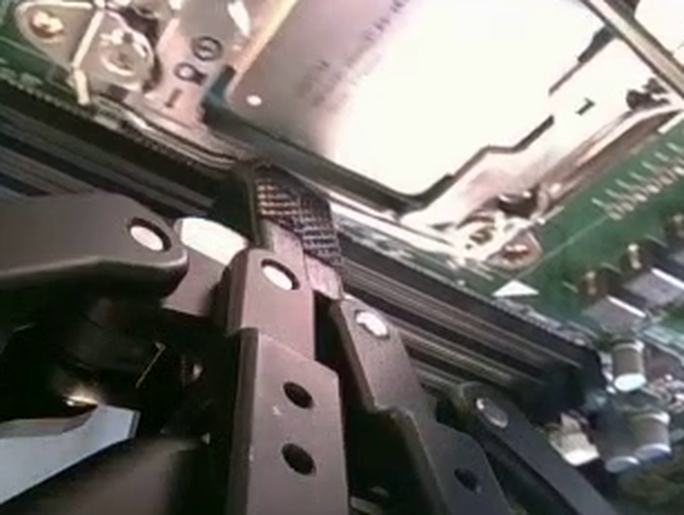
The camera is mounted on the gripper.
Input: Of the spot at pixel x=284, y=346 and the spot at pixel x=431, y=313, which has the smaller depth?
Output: The spot at pixel x=284, y=346.
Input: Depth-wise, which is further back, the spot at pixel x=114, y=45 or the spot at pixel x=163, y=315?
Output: The spot at pixel x=114, y=45.
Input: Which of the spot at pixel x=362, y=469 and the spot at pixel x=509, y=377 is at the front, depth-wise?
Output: The spot at pixel x=362, y=469.
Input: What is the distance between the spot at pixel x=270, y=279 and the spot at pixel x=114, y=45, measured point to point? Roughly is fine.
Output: 43 millimeters.
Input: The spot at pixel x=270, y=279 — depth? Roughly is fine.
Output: 122 millimeters.
